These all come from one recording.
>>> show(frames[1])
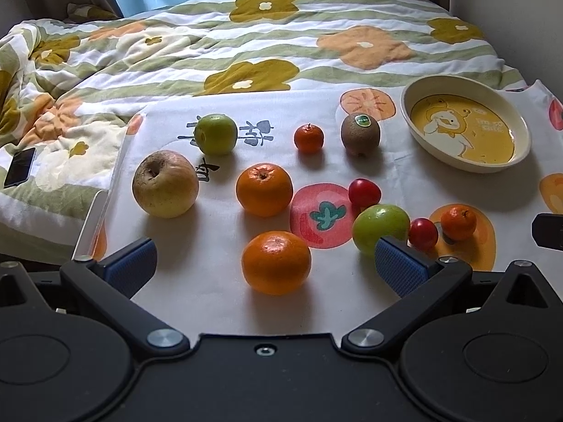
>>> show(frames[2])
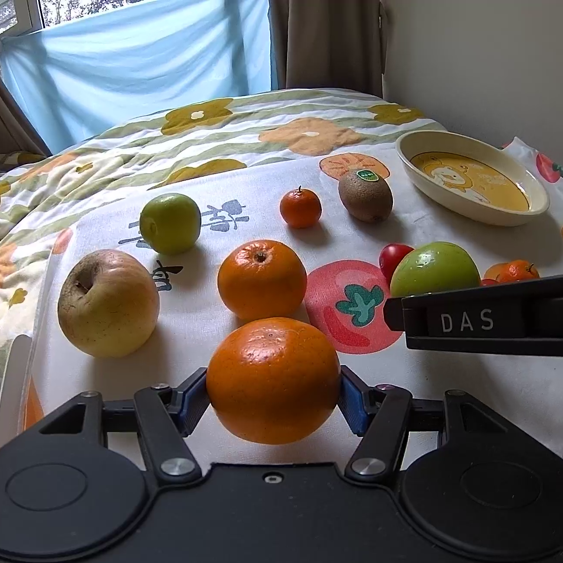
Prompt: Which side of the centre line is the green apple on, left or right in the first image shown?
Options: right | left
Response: right

